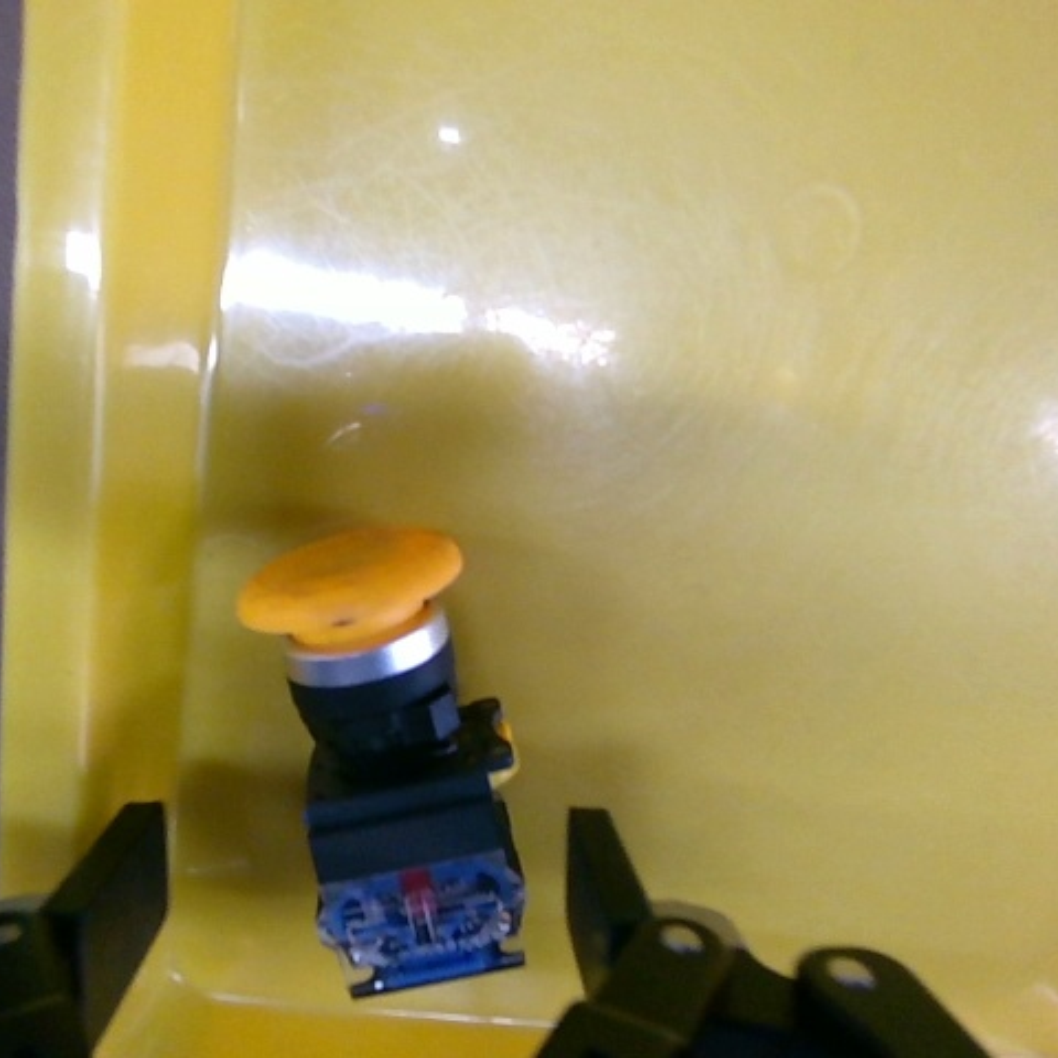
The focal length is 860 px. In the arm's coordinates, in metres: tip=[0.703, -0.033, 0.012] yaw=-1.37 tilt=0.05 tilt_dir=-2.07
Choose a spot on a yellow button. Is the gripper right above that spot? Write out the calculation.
Yellow button: at (378, 752)
Spot straight below the gripper: (372, 843)
Offset right in the image ≈ 0.002 m
Offset up in the image ≈ 0.024 m
Image right, in the arm's axes = (cos(yaw), sin(yaw)) = (cos(-1.37), sin(-1.37)) = (0.199, -0.980)
Image up, in the arm's axes = (-sin(yaw), cos(yaw)) = (0.980, 0.199)
Move = offset right · image right + offset up · image up = 0.002 · (0.199, -0.980) + 0.024 · (0.980, 0.199) = (0.024, 0.003) m
Goal = tip + move = (0.703, -0.033) + (0.024, 0.003) = (0.727, -0.030) m
Length of the move = √(0.024² + 0.003²) = 0.024 m
Lined up (within 0.02 m)? 0.024 ≥ 0.02, so no
